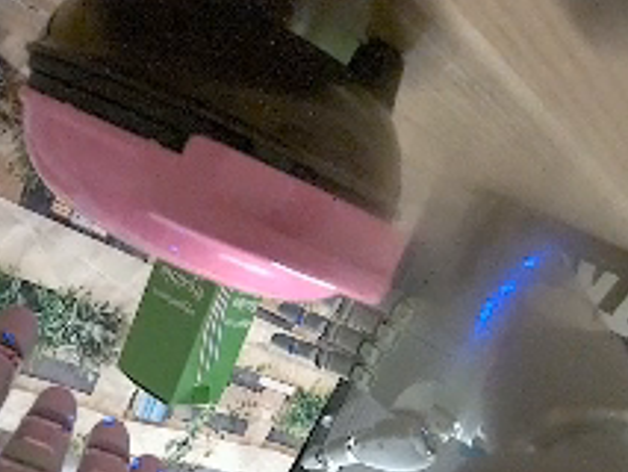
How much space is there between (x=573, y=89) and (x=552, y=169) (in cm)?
8.6

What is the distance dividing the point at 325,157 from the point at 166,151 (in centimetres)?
3.7

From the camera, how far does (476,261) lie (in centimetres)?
37.0

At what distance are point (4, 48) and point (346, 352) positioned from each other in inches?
17.83

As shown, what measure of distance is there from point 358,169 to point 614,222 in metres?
0.173

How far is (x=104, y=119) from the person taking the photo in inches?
6.18

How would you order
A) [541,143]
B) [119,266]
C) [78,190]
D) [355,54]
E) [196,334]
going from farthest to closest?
1. [119,266]
2. [196,334]
3. [541,143]
4. [355,54]
5. [78,190]

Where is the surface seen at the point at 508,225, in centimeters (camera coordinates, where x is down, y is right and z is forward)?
(-0.1, 9.0, 36.4)

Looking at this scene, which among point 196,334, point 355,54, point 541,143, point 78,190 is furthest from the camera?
point 196,334

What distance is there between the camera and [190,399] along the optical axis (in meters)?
0.487

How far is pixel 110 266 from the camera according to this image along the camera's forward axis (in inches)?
32.57

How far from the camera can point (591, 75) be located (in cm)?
16.5

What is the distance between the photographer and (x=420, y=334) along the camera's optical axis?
55.2cm

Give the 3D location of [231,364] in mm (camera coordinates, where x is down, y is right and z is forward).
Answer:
(94, -67, 520)

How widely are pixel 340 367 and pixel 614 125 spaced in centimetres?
42.9

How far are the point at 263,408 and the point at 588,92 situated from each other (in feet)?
3.396

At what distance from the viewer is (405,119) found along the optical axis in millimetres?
284

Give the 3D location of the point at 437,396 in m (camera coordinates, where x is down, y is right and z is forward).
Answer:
(0.118, 0.091, 0.537)

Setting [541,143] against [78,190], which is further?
[541,143]

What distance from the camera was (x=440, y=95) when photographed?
230mm

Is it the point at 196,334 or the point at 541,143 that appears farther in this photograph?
the point at 196,334

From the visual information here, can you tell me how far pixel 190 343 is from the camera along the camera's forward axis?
1.517ft
